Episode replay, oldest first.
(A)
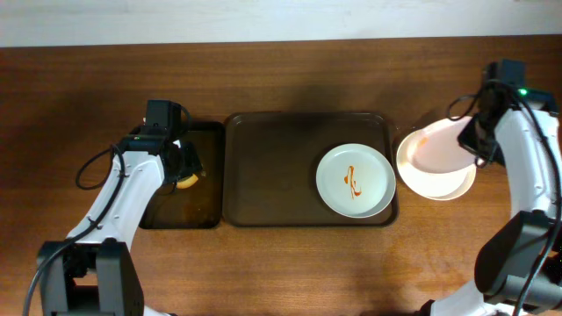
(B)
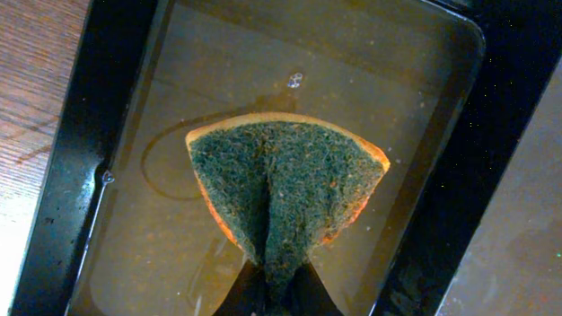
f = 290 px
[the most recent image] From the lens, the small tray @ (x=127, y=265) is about 169 millimetres away.
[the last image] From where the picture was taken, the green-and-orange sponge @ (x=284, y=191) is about 79 millimetres away.
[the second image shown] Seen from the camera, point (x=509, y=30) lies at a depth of 145 millimetres.
